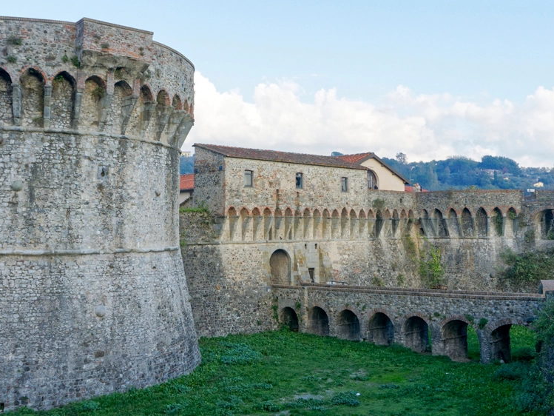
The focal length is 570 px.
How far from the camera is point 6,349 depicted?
14.8m

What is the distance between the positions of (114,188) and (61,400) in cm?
620

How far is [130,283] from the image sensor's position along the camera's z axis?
1714cm

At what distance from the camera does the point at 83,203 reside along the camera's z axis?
16372 millimetres

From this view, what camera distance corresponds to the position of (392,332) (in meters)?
29.0

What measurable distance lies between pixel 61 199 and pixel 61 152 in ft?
4.43

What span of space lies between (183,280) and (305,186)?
524 inches

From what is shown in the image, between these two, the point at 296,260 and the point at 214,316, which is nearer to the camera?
the point at 214,316

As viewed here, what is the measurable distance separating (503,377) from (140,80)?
15.5m

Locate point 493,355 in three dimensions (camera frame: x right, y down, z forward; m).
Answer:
(8.56, 5.84, 22.95)

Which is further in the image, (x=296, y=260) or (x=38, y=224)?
(x=296, y=260)

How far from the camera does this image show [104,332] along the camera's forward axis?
16.2 metres

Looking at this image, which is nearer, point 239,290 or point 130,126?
point 130,126

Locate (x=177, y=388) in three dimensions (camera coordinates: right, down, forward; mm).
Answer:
(-3013, 5472, 17096)

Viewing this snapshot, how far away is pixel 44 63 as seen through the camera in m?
15.5

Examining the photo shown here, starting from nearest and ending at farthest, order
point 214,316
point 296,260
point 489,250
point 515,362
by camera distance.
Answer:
point 515,362
point 214,316
point 296,260
point 489,250

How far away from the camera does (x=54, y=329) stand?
50.6 ft

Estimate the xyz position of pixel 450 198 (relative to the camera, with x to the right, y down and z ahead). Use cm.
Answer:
(1191, -69, 3968)

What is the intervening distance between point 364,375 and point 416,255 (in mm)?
20631

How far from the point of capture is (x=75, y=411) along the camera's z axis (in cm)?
1465

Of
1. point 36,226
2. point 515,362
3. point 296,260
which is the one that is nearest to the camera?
point 36,226

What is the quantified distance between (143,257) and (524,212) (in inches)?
1136

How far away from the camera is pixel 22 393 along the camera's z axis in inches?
578
